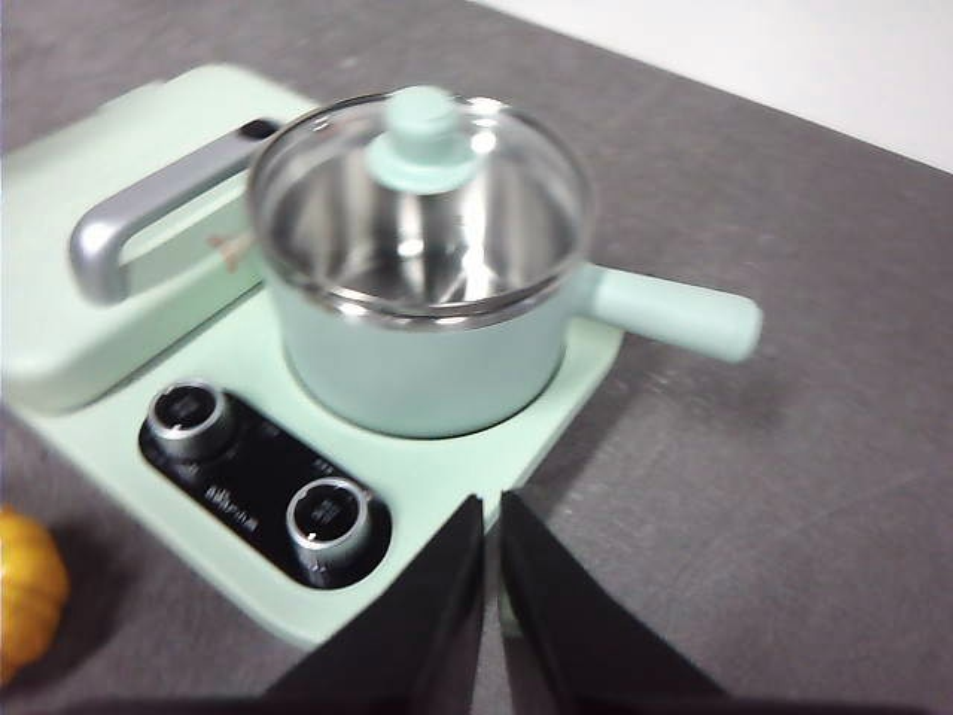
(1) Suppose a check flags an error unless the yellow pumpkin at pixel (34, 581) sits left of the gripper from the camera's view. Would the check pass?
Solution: Yes
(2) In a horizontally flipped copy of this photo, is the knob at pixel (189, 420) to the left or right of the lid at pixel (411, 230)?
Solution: Right
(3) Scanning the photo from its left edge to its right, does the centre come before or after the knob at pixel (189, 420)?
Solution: After
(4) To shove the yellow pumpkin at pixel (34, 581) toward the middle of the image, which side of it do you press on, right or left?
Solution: Left
